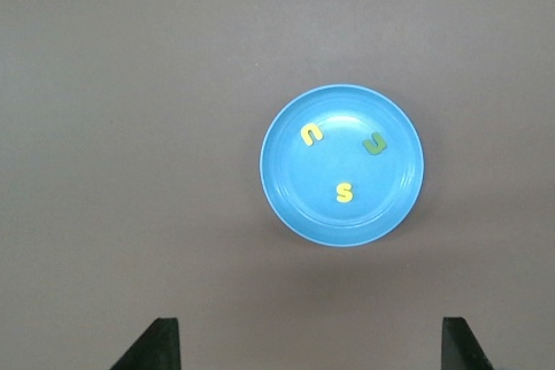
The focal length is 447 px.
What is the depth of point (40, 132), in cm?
56.6
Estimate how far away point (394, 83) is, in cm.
55.0
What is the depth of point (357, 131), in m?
0.550
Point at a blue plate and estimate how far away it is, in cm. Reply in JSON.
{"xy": [303, 189], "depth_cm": 55.8}
